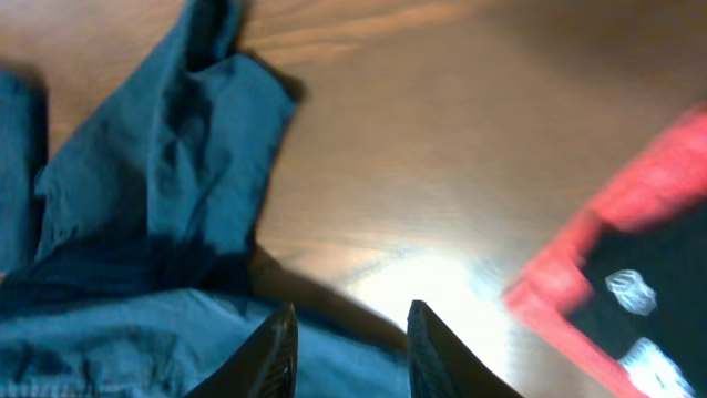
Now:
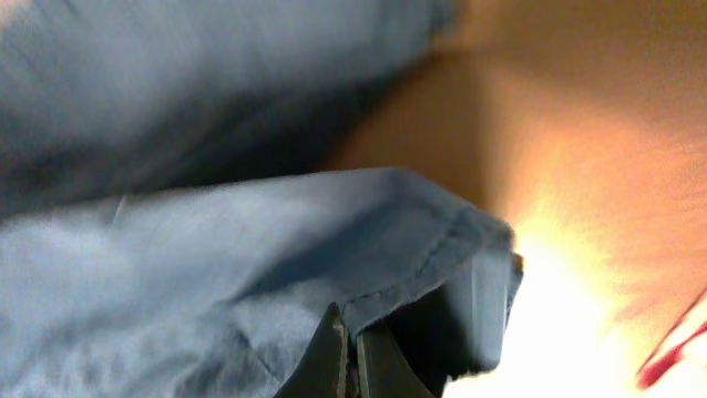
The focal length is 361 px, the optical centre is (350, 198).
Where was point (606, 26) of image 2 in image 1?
[536, 46]
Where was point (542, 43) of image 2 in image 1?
[492, 51]
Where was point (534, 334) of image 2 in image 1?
[448, 263]
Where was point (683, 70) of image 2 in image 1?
[578, 87]
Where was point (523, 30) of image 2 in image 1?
[481, 39]
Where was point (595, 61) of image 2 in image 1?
[525, 70]
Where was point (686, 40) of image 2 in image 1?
[584, 66]
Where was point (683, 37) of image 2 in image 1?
[582, 64]
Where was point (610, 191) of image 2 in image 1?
[517, 165]
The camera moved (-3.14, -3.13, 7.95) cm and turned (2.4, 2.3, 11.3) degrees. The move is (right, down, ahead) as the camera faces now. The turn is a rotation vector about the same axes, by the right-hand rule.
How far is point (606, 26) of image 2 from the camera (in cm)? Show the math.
Same point in image 1: (536, 46)
Lens distortion: small
Corrected for the turn = (536, 46) rotated by (-2.4, -2.3, -11.3) degrees = (484, 35)
Parallax in x = 484 - 606 = -122 px
Pixels from centre = 484 - 350 = 134 px
Depth = (focal length * move right - pixels from centre * move ahead) / parallax = (361 * (-3.14) - 134 * 7.95) / (-122) = (-1133.54 - 1065.3) / (-122) = -2198.84 / (-122) = 18.0 cm
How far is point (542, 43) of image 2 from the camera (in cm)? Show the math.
Same point in image 1: (492, 51)
Lens distortion: small
Corrected for the turn = (492, 51) rotated by (-2.4, -2.3, -11.3) degrees = (444, 47)
Parallax in x = 444 - 542 = -98 px
Pixels from centre = 444 - 350 = 94 px
Depth = (focal length * move right - pixels from centre * move ahead) / parallax = (361 * (-3.14) - 94 * 7.95) / (-98) = (-1133.54 - 747.3) / (-98) = -1880.84 / (-98) = 19.2 cm
